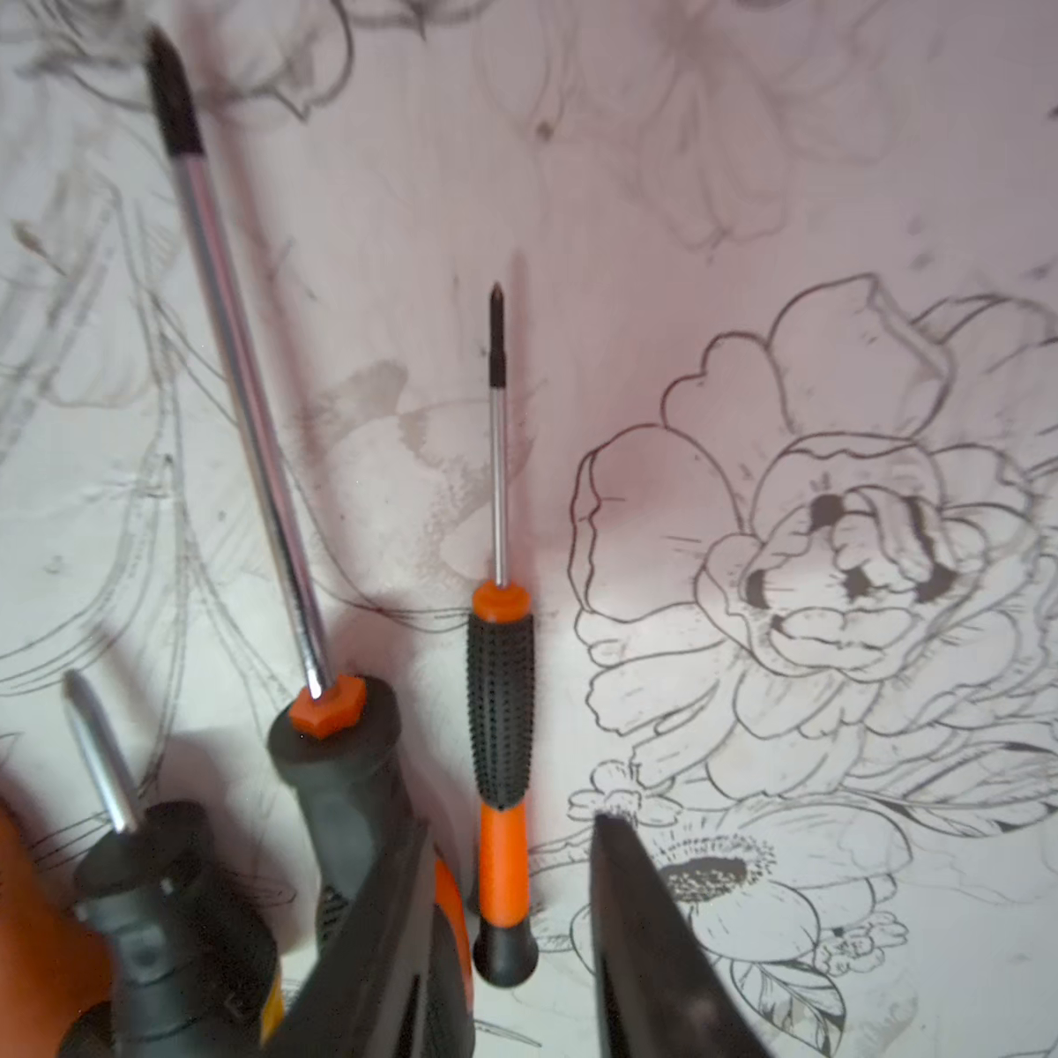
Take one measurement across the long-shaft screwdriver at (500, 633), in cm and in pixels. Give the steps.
Physical size ~ 14.4 cm
Opposite edges: (496, 286), (505, 986)
Size in the image = sqrt((505 - 496)**2 + (986 - 286)**2) = 700 px
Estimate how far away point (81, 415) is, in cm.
10.7
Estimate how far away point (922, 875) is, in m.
0.148
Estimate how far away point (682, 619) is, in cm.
12.2
